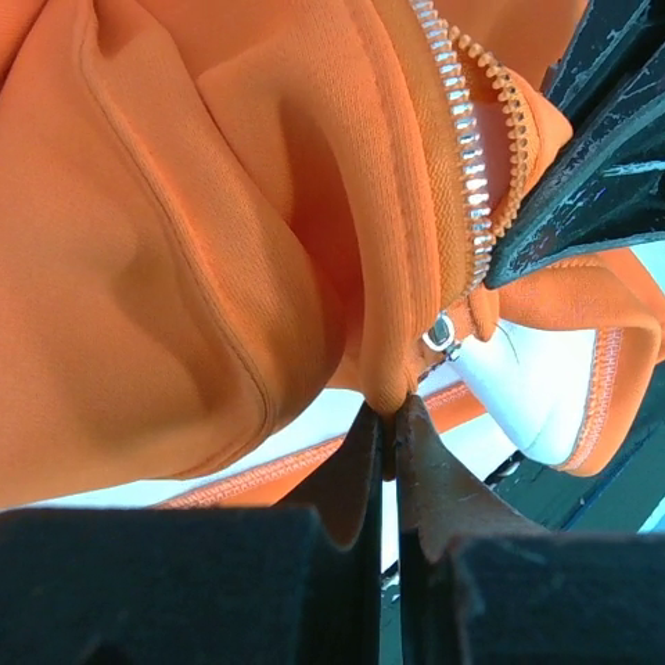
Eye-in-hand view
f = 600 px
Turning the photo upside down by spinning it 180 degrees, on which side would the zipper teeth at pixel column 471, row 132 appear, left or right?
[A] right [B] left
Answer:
[B]
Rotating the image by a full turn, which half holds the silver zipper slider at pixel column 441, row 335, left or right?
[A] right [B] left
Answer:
[A]
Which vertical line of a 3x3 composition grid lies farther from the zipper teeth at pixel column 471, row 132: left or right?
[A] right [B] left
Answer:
[B]
